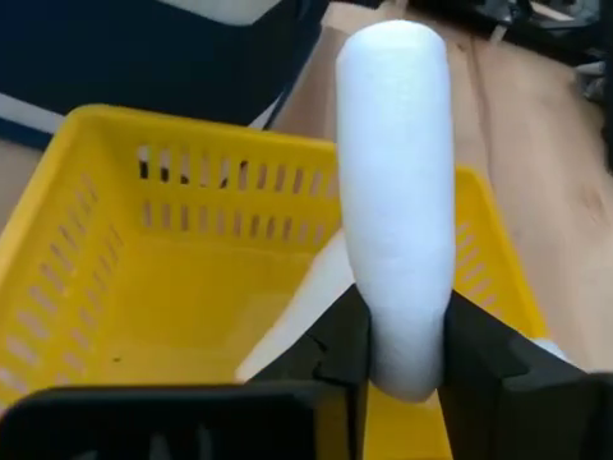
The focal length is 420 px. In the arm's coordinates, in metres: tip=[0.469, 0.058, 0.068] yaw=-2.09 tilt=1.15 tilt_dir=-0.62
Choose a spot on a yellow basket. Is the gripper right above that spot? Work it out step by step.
Yellow basket: at (173, 222)
Spot straight below the gripper: (395, 305)
Error right in the picture ≈ -0.078 m
Error up in the picture ≈ 0.057 m
Picture right, in the arm's axes = (cos(yaw), sin(yaw)) = (cos(-2.09), sin(-2.09)) = (-0.496, -0.868)
Picture up, in the arm's axes = (-sin(yaw), cos(yaw)) = (0.868, -0.496)
Move = error right * picture right + error up * picture up = -0.078 * (-0.496, -0.868) + 0.057 * (0.868, -0.496) = (0.088, 0.039) m
Target = tip + move = (0.469, 0.058) + (0.088, 0.039) = (0.557, 0.097) m
Length of the move = sqrt(0.088^2 + 0.039^2) = 0.096 m
Lined up (within 0.02 m)? 0.096 >= 0.02, so no
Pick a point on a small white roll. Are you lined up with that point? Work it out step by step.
Small white roll: at (395, 129)
Spot straight below the gripper: (395, 305)
Error right in the picture ≈ -0.013 m
Error up in the picture ≈ 0.010 m
Picture right, in the arm's axes = (cos(yaw), sin(yaw)) = (cos(-2.09), sin(-2.09)) = (-0.496, -0.868)
Picture up, in the arm's axes = (-sin(yaw), cos(yaw)) = (0.868, -0.496)
Move = error right * picture right + error up * picture up = -0.013 * (-0.496, -0.868) + 0.010 * (0.868, -0.496) = (0.015, 0.006) m
Target = tip + move = (0.469, 0.058) + (0.015, 0.006) = (0.484, 0.064) m
Length of the move = sqrt(0.015^2 + 0.006^2) = 0.016 m
Lined up (within 0.02 m)? 0.016 < 0.02, so yes
